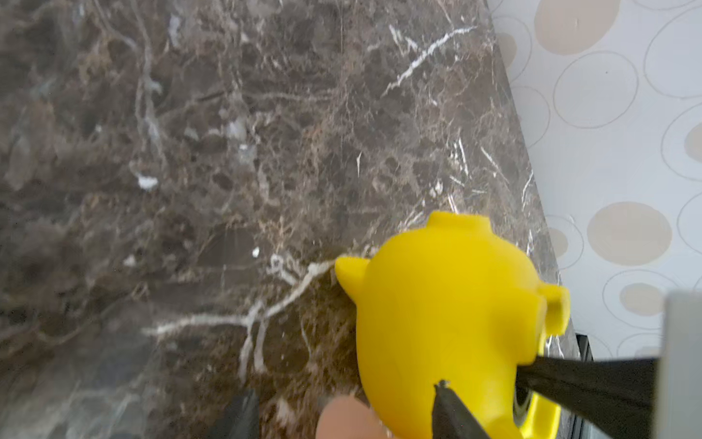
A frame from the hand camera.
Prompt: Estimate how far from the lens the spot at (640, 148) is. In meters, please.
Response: approximately 0.498 m

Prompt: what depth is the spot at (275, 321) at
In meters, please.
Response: approximately 0.167 m

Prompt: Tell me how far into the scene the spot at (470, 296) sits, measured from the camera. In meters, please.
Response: approximately 0.136 m

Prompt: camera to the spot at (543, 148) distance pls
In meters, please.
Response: approximately 0.576 m

